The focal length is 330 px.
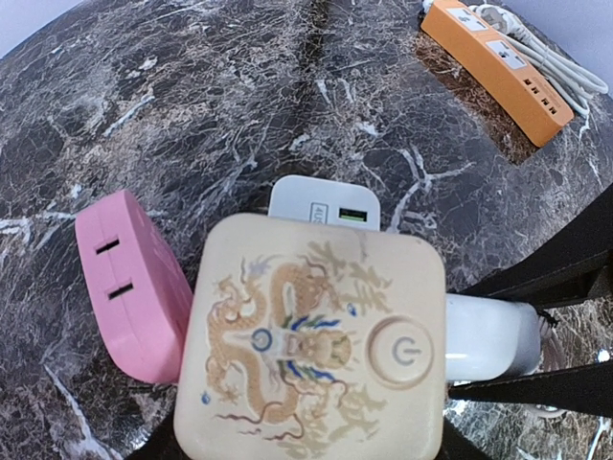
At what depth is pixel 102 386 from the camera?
12.7 centimetres

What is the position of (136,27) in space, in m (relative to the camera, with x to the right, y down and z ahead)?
(-0.137, -0.173, 0.218)

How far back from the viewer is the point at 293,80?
0.679 ft

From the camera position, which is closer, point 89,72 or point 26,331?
point 26,331

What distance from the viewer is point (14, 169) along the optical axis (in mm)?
161

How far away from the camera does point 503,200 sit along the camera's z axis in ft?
0.631

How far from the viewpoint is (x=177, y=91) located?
19.4cm

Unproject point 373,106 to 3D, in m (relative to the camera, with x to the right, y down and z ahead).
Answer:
(0.050, -0.083, 0.206)

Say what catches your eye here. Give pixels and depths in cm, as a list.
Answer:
- table [192,96]: 19.3 cm

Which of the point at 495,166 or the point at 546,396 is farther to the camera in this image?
the point at 495,166

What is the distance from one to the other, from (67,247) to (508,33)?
414mm

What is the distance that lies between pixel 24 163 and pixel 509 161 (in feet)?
1.123

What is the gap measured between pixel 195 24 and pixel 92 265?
237 mm

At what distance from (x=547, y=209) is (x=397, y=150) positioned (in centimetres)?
12.8

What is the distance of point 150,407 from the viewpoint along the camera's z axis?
12.8 centimetres

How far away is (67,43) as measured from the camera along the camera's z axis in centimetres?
20.8

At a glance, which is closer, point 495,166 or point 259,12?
point 495,166

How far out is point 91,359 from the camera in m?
0.131
